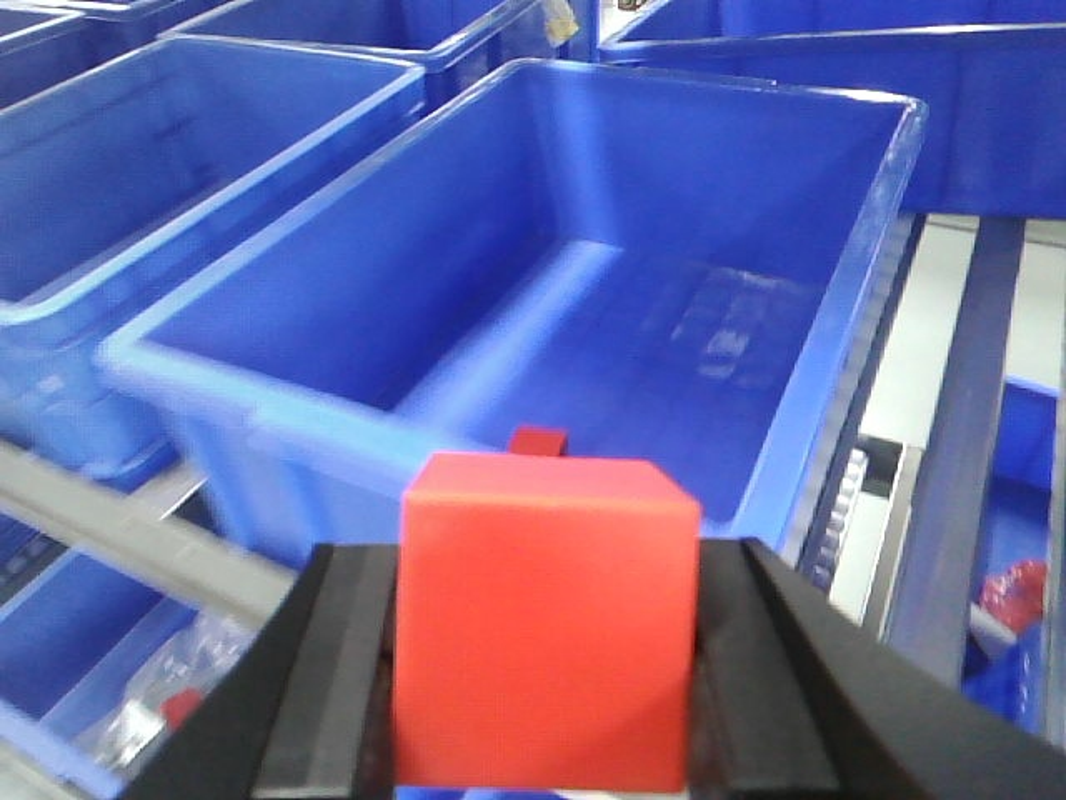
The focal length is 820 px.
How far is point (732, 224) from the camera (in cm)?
71.6
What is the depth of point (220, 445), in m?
0.431
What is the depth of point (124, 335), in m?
0.438
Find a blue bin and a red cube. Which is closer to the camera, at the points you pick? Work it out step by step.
Blue bin: pixel (660, 300), depth ≈ 71.6 cm
Red cube: pixel (545, 600), depth ≈ 9.3 cm
Comparison: 9.3 < 71.6
Answer: red cube
